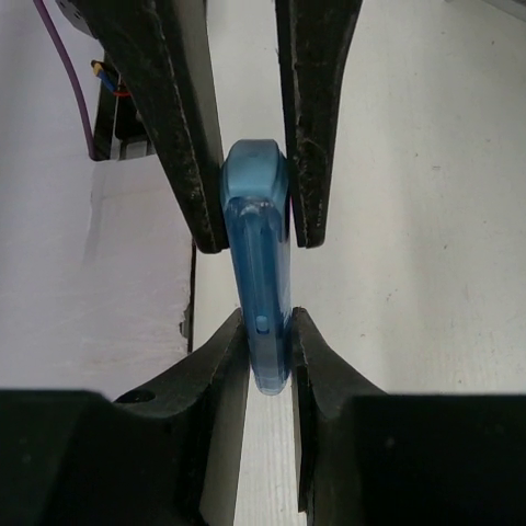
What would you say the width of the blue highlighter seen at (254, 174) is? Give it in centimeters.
1.3 centimetres.

